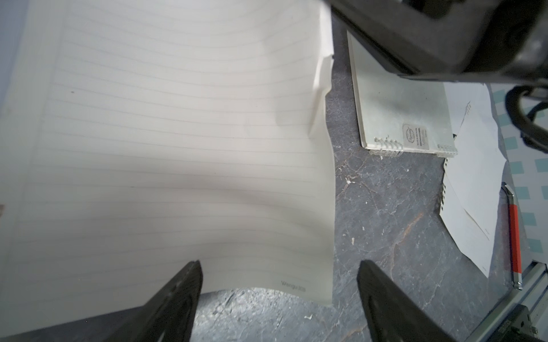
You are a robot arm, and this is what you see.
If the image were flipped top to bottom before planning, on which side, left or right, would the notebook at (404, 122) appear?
right
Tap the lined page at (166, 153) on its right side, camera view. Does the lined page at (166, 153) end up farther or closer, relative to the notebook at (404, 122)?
farther
